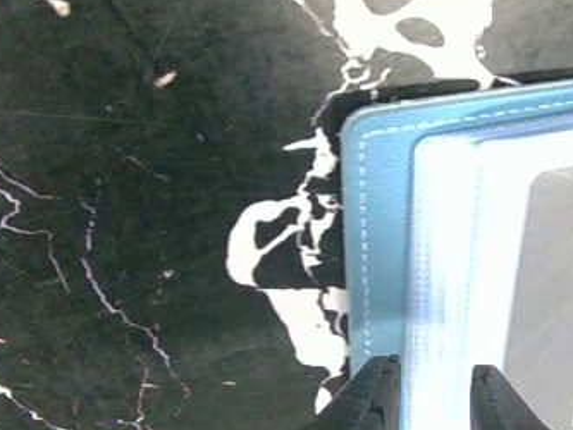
how far away is point 331,370 from the camera in this shot
A rough figure will do. Write numbers in words. -> seventeen centimetres
how far away is point 52,184 from the camera in this shot
A rough figure will do. Write numbers in words. -> thirteen centimetres
how far away is point 12,64 from the camera in this shot
A rough figure will do. Write numbers in words. -> twelve centimetres
how far away is point 300,145 from the camera in this shot
A rough figure will do. Write numbers in words. -> fourteen centimetres
how far away is point 253,377 from the camera in this shot
A rough figure will do. Write numbers in words. -> seventeen centimetres
